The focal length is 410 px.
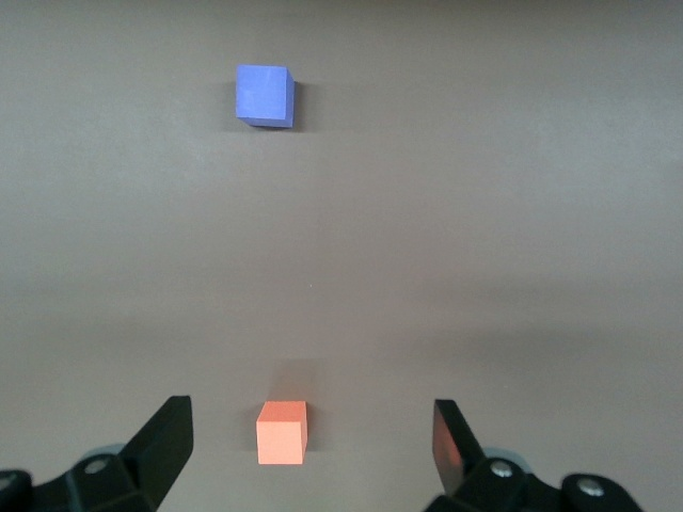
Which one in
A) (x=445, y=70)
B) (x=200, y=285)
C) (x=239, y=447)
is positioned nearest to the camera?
(x=445, y=70)

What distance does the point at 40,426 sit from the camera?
2.041ft

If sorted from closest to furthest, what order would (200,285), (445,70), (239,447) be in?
(445,70) → (200,285) → (239,447)

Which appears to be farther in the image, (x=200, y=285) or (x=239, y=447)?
(x=239, y=447)

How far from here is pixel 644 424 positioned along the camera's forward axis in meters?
0.607

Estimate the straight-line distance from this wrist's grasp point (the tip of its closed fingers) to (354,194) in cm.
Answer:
42.3

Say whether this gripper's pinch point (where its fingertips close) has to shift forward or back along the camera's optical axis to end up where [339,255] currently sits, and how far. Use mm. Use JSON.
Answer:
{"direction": "forward", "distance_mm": 410}

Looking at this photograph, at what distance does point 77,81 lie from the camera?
0.541m

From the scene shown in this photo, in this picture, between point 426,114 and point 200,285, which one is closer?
point 426,114

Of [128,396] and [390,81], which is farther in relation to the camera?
[128,396]

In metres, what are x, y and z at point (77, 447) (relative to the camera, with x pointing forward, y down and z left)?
(0.628, 0.292, 0.410)

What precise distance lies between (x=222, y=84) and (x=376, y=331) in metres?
0.394

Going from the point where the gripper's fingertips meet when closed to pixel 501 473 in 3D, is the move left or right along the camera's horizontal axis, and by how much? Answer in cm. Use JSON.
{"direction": "right", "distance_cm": 5.0}

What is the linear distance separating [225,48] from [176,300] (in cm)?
34.8

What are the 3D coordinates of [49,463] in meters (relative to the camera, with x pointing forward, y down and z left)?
(0.632, 0.318, 0.455)

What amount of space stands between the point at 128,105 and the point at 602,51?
62.2 centimetres

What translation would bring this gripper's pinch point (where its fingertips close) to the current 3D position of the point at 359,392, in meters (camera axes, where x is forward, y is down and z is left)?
(0.443, 0.138, -0.033)

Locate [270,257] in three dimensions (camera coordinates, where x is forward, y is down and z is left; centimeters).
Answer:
(57.5, 0.0, 10.2)

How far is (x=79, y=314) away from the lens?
59.3 centimetres

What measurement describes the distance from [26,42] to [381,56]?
0.463 m

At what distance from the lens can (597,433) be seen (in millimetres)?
611

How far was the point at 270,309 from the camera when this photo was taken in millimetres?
588

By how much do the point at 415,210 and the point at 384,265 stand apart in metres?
0.086

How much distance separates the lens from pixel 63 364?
605 mm

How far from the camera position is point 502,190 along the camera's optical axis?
0.556 meters

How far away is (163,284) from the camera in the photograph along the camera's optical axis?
58.4 cm

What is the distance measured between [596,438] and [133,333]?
27.62 inches
